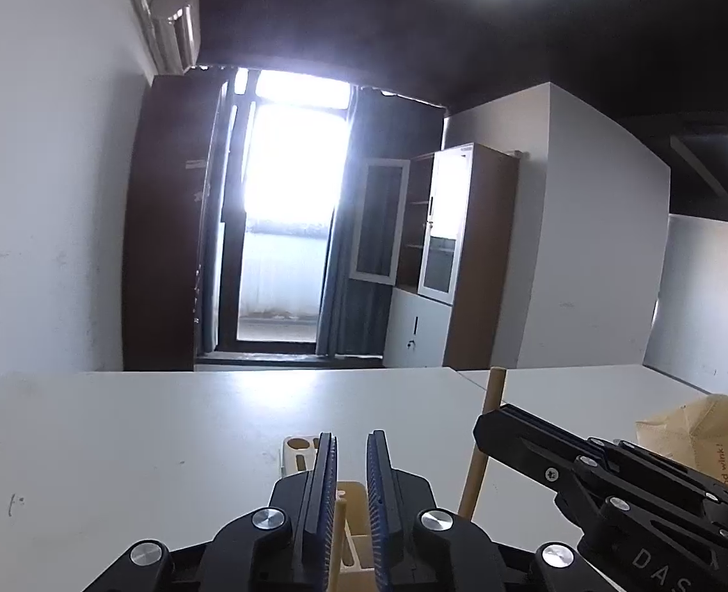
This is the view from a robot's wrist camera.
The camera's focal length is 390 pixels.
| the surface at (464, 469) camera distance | 54 cm |
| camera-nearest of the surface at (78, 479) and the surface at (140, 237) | The surface at (78, 479) |
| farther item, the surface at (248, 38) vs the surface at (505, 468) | The surface at (248, 38) |
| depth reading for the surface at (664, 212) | 238 cm |
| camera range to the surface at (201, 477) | 43 cm |
